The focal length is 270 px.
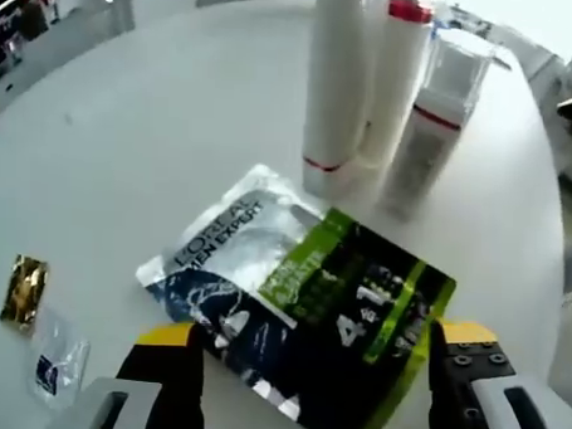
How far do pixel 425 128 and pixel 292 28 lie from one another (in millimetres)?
525

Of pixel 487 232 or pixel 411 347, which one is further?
pixel 487 232

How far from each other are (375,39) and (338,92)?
3.3cm

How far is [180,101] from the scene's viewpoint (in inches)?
10.67

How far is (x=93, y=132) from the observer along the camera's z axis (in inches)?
9.60

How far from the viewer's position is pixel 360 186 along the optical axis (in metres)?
0.19

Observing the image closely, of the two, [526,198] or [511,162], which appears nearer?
[526,198]

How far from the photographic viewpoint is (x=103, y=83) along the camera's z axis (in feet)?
1.11

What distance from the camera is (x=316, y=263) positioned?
14.7 cm

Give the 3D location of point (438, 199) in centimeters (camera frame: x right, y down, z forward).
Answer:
(11.9, -1.2, 18.5)

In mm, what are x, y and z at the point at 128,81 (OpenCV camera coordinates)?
(-253, -207, 329)

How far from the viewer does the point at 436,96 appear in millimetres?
101

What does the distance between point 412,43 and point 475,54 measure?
0.04m

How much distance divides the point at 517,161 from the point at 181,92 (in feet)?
1.37

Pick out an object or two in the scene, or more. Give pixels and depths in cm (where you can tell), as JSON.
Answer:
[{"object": "small gold sachet", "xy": [24, 289]}, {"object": "clear-capped bottle", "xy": [433, 133]}, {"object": "white round table", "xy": [128, 128], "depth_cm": 24.2}, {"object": "clear sachet", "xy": [59, 357]}, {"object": "red-capped bottle", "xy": [397, 77], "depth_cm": 13.3}, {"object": "tall white tube", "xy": [333, 39], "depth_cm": 9.3}]

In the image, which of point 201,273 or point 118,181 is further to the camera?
point 118,181

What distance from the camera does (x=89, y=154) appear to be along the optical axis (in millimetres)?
220

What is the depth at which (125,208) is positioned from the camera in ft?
0.58
